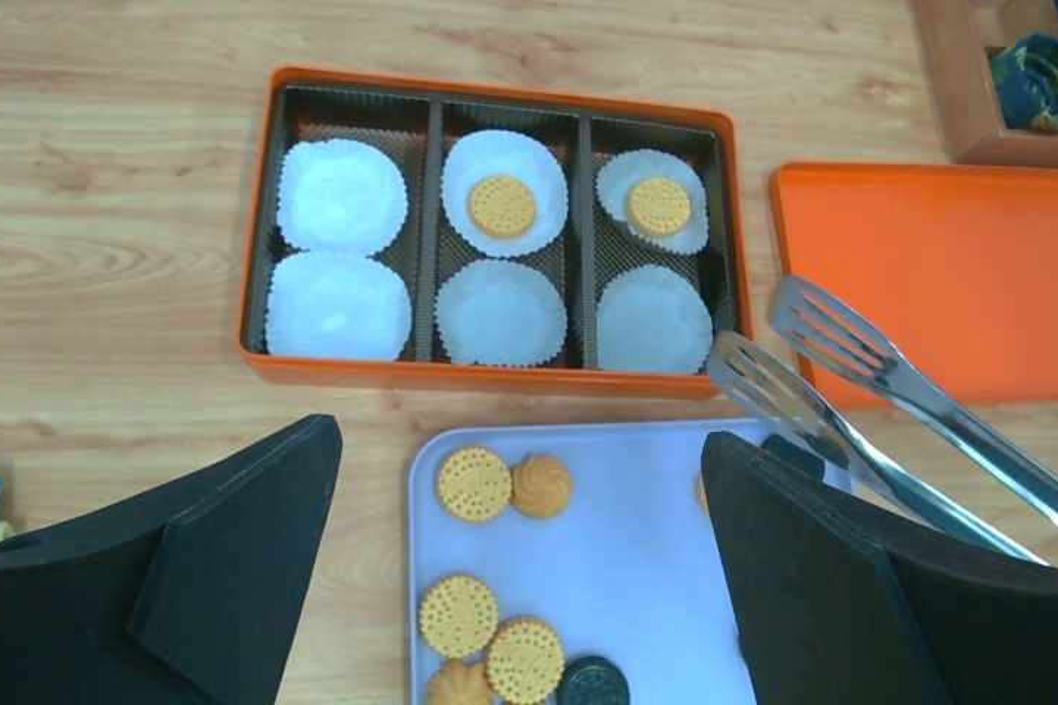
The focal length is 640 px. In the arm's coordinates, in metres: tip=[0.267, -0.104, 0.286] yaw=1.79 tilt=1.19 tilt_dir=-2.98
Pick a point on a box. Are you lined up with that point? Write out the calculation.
Box: at (482, 372)
Spot straight below the gripper: (455, 515)
Offset right in the image ≈ 0.010 m
Offset up in the image ≈ 0.082 m
Image right, in the arm's axes = (cos(yaw), sin(yaw)) = (cos(1.79), sin(1.79)) = (-0.217, 0.976)
Image up, in the arm's axes = (-sin(yaw), cos(yaw)) = (-0.976, -0.217)
Move = offset right · image right + offset up · image up = 0.010 · (-0.217, 0.976) + 0.082 · (-0.976, -0.217) = (-0.082, -0.008) m
Goal = tip + move = (0.267, -0.104) + (-0.082, -0.008) = (0.185, -0.112) m
Distance to move = √((-0.082)² + (-0.008)²) = 0.082 m
Lined up (within 0.02 m)? 0.082 ≥ 0.02, so no
